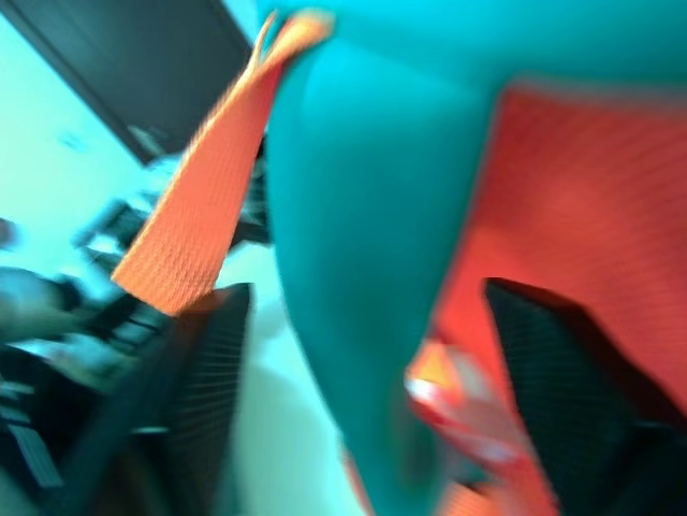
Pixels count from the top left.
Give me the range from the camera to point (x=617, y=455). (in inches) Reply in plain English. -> About 2.5 inches.
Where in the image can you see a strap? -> (x=195, y=231)
